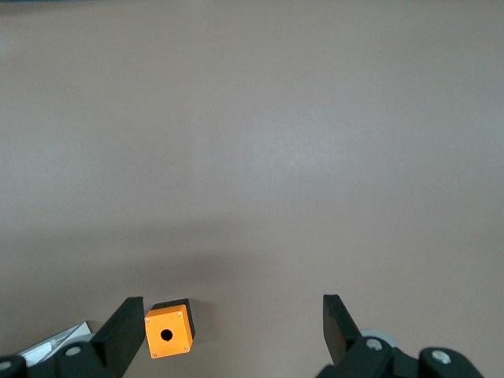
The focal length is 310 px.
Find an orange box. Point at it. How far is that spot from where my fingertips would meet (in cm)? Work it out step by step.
Where the fingertips would meet: pixel (233, 301), depth ~ 16.4 cm
Orange box: pixel (170, 332), depth ~ 56.6 cm
Ahead = object depth - fingertip depth = 56.6 - 16.4 = 40.2 cm
Right of the fingertips ~ -14.5 cm
Down from the fingertips ~ 20.7 cm
Straight-line distance = sqrt(ahead**2 + right**2 + down**2) = sqrt(40.2**2 + (-14.5)**2 + 20.7**2) = 47.5 cm
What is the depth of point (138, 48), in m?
0.589
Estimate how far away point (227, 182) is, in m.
0.603
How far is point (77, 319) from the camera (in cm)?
61.0
